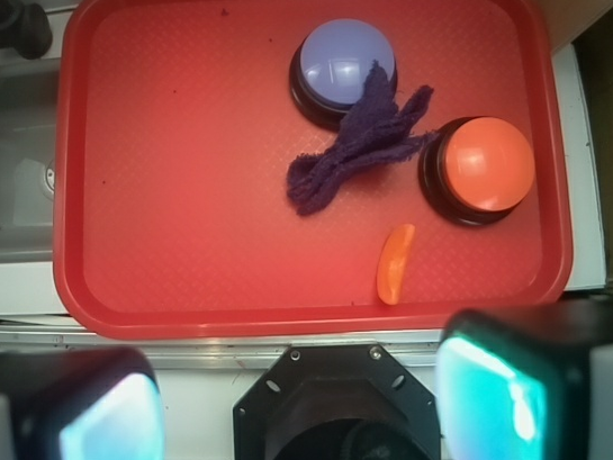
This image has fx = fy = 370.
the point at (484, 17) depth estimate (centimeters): 31.9
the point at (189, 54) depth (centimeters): 30.6
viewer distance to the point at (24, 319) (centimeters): 28.3
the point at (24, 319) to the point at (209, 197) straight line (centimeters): 18.2
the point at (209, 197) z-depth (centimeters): 29.4
